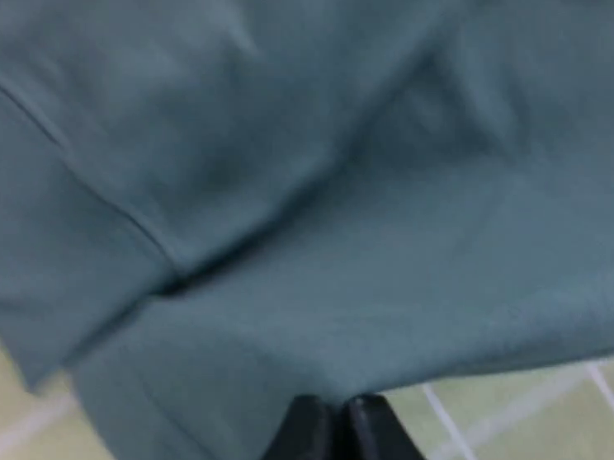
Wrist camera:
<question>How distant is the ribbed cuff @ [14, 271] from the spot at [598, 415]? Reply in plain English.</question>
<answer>Straight-line distance, the spot at [598, 415] to the ribbed cuff @ [14, 271]: 188 millimetres.</answer>
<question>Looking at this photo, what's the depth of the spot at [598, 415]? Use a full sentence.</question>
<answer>The distance from the camera to the spot at [598, 415] is 229 millimetres.</answer>
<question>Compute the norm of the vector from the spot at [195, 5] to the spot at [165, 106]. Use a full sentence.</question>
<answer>Going straight from the spot at [195, 5] to the spot at [165, 106] covers 32 millimetres.</answer>
